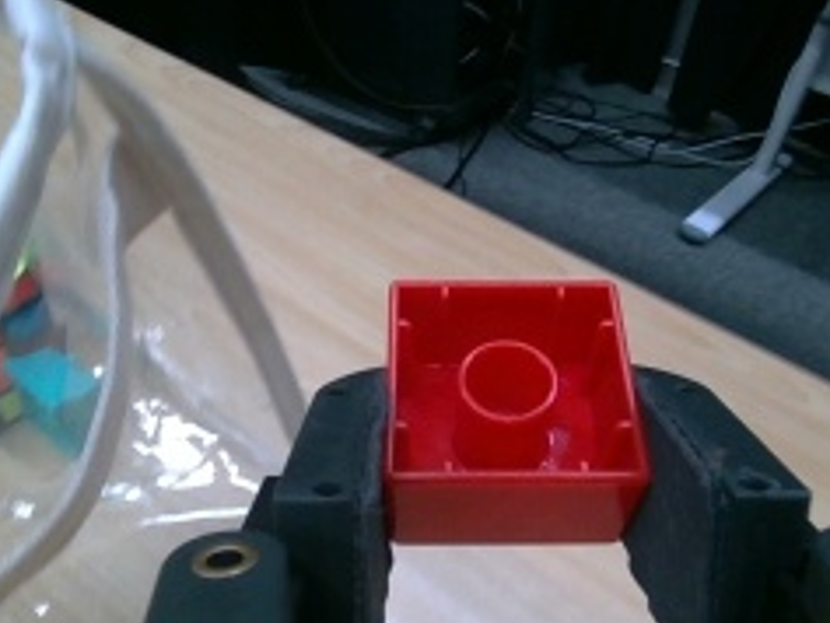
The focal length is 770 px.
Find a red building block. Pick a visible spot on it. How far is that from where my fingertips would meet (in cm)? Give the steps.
Where the fingertips would meet: at (504, 419), depth ~ 11.2 cm
Red building block: at (523, 379), depth ~ 9.8 cm
Forward = object depth - fingertip depth = 9.8 - 11.2 = -1.4 cm
Right of the fingertips ~ 0.1 cm
Down from the fingertips ~ -0.6 cm
Total distance = sqrt(forward**2 + right**2 + down**2) = sqrt((-1.4)**2 + 0.1**2 + (-0.6)**2) = 1.5 cm
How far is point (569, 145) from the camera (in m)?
1.861
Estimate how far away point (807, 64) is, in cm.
162.4
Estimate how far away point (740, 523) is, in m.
0.071
